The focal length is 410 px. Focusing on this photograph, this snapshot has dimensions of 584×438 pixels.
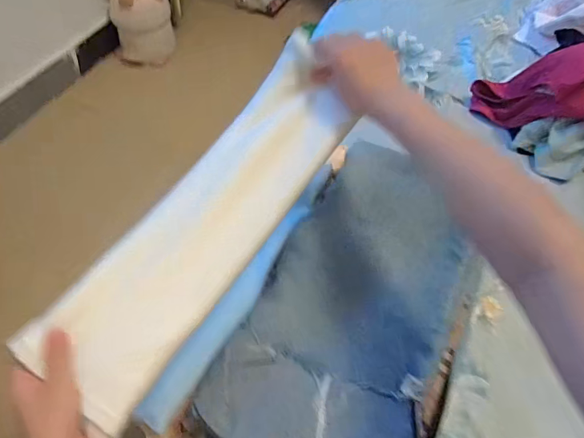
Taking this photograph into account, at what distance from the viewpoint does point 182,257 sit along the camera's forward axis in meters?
0.458

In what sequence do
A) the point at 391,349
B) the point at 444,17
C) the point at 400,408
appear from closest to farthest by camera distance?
the point at 400,408, the point at 391,349, the point at 444,17

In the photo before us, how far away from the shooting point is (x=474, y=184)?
1.116 feet

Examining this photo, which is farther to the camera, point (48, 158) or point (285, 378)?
point (48, 158)

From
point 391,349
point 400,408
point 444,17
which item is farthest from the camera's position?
point 444,17

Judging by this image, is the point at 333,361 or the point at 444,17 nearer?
the point at 333,361

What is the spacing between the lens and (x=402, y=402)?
42.2cm

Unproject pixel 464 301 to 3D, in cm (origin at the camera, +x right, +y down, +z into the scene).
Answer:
(21.0, 10.0, 52.1)

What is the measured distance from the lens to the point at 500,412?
562mm

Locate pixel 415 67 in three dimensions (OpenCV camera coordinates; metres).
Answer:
(0.284, -0.353, 0.972)

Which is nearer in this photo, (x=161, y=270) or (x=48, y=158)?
(x=161, y=270)

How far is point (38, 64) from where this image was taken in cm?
147.4

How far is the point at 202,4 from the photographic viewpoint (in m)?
1.871

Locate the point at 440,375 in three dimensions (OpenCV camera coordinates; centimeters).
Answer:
(16.4, 17.4, 47.4)

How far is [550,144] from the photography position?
31.07 inches

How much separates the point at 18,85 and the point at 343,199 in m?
1.474

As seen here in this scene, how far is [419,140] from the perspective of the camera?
0.383 meters

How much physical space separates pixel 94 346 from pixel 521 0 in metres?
1.247

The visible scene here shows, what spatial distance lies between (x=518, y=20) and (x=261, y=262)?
0.950 m

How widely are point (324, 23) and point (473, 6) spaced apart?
393mm

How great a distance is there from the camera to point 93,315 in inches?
15.89

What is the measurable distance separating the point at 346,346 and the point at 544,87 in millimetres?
623

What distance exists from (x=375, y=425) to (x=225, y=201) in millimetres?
280
